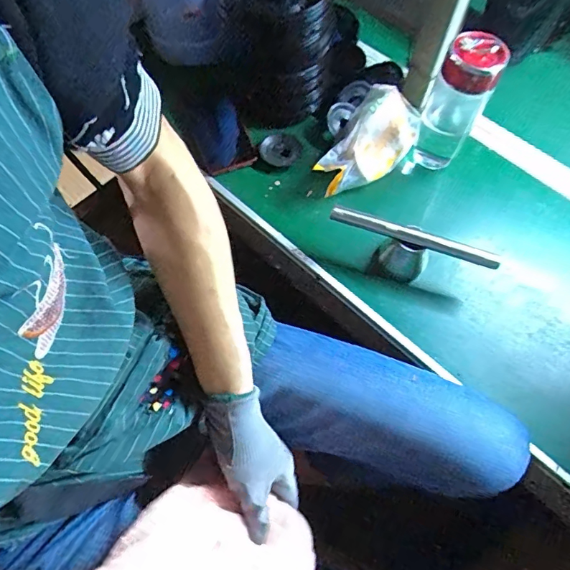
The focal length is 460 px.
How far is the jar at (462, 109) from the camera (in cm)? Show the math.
Opposite edges: (479, 31), (408, 173)
Actual span ≈ 20.9 cm
Span in the image = sqrt((479 - 408)^2 + (173 - 31)^2) = 159 px
Distance = focal length * actual span / span in the image = 460 * 20.9 / 159 = 60.5 cm
